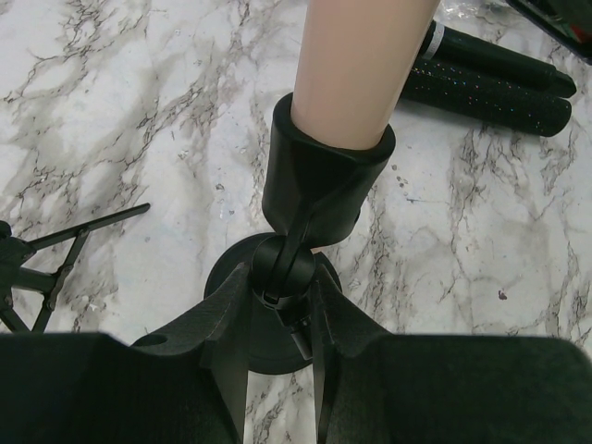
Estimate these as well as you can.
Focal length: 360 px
range to the surface at (257,123): 34.3 centimetres
viewer distance to the surface at (475,84): 34.8 centimetres
distance camera to the surface at (406,31): 8.6 centimetres
